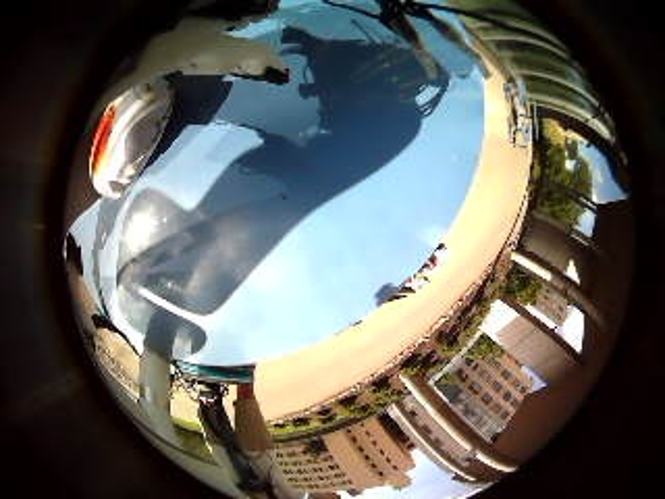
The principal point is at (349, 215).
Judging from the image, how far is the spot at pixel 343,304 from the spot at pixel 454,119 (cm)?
roughly 37.0 cm
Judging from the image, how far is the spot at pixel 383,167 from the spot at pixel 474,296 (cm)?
roughly 646.7 cm
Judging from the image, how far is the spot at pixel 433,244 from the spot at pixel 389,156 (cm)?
roughly 21.0 cm
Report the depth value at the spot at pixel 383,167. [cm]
roughly 18.0 cm
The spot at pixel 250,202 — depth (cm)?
roughly 13.3 cm
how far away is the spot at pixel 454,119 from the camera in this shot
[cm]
roughly 19.7 cm
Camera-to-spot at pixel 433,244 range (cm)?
roughly 29.9 cm
